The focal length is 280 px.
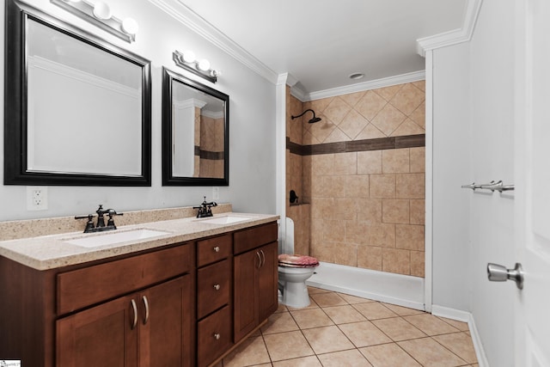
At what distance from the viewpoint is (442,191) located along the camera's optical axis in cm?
243

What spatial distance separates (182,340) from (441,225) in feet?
7.27

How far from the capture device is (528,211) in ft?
2.01

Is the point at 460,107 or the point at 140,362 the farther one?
the point at 460,107

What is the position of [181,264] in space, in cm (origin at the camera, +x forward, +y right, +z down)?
(139, -46, 40)

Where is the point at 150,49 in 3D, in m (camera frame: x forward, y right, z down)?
(1.86, -0.83, -0.89)

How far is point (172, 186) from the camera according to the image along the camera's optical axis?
77.7 inches

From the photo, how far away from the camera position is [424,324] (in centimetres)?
229

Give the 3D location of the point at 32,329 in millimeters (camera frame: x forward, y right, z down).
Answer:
(962, -837, 504)

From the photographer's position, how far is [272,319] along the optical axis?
7.77ft

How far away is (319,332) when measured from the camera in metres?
2.16

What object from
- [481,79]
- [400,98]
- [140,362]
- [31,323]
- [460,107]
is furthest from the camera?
[400,98]

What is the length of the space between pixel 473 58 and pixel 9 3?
2882 mm

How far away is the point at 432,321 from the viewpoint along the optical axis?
2.34m

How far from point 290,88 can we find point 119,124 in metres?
2.30

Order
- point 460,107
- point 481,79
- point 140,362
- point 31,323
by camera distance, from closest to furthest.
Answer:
point 31,323 → point 140,362 → point 481,79 → point 460,107

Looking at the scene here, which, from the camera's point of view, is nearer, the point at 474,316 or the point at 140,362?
the point at 140,362

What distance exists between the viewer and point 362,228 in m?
3.55

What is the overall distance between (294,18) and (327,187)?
2.19 meters

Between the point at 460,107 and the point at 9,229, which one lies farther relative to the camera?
the point at 460,107

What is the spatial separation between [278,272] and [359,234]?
55.9 inches

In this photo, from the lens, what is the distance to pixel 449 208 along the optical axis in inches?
94.3

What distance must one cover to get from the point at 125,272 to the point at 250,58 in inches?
91.2
